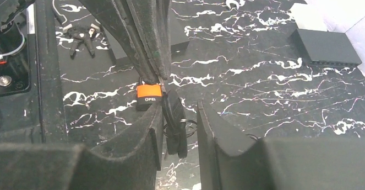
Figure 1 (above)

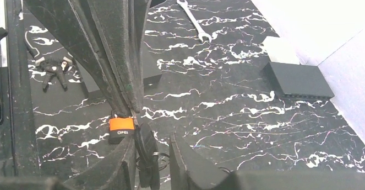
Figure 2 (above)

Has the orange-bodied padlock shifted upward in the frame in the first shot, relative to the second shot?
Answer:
Yes.
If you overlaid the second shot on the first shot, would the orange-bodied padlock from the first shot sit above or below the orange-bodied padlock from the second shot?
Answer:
Above.
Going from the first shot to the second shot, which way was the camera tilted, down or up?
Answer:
Up.
